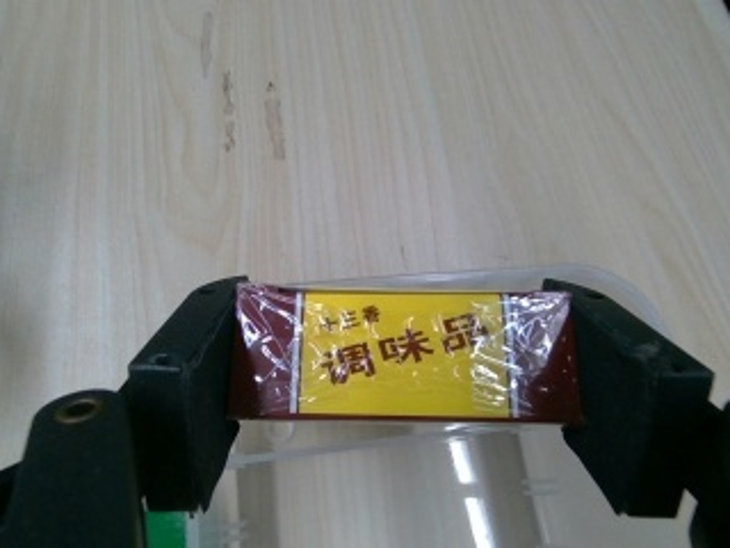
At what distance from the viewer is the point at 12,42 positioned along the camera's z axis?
257 mm

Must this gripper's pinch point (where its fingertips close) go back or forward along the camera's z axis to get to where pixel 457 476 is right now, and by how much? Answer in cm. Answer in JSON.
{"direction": "forward", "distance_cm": 10.1}

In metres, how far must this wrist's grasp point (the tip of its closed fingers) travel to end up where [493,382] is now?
0.036

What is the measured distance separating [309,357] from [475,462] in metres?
0.161

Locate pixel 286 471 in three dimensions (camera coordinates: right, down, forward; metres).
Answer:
(-0.033, 0.082, 0.203)

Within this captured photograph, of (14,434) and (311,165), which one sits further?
(311,165)

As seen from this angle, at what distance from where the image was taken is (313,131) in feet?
0.871

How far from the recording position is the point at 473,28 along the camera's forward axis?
311 mm

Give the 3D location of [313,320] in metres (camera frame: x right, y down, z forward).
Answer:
(-0.009, 0.008, 0.085)

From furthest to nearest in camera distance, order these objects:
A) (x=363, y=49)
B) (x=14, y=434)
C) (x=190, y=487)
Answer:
(x=363, y=49)
(x=14, y=434)
(x=190, y=487)

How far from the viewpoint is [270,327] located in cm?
8.5

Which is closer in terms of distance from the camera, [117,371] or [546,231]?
[117,371]

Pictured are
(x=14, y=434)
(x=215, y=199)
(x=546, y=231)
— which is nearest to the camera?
(x=14, y=434)

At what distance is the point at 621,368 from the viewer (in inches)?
2.95

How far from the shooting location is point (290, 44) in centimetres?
28.4

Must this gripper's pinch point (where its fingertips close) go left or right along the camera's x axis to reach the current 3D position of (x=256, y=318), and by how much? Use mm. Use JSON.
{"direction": "left", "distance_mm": 23}

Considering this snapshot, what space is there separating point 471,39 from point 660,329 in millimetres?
198

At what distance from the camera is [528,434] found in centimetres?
22.3

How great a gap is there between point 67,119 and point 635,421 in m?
0.276

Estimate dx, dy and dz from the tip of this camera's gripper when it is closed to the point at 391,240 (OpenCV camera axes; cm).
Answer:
(0.9, -2.3, 13.7)

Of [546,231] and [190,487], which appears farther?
[546,231]

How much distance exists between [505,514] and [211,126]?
0.232m

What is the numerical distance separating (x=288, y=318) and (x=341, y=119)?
0.680 ft

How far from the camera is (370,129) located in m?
0.272

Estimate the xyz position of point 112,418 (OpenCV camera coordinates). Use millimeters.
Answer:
(-32, 18, 61)

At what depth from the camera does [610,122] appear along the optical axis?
0.982 ft

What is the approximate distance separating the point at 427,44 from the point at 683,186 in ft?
0.555
